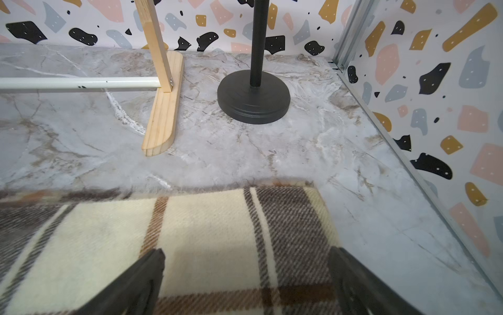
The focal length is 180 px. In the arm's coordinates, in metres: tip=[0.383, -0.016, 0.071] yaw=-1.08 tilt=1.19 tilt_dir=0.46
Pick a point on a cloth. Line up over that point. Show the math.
Cloth: pixel (245, 243)
Where the gripper would land: (246, 266)
Offset right in the image: about -0.001 m
Offset up in the image: about 0.012 m
Image right, in the arm's axes = (cos(yaw), sin(yaw)) = (cos(-1.08), sin(-1.08)) = (0.471, -0.882)
Image up, in the arm's axes = (-sin(yaw), cos(yaw)) = (0.882, 0.471)
Move = offset right * image right + offset up * image up = -0.001 * (0.471, -0.882) + 0.012 * (0.882, 0.471) = (0.010, 0.007) m
Goal = tip + move = (0.383, -0.016) + (0.010, 0.007) = (0.393, -0.009) m
Length of the move = sqrt(0.010^2 + 0.007^2) = 0.012 m
Lined up to begin with (within 0.02 m)? 0.012 < 0.02, so yes
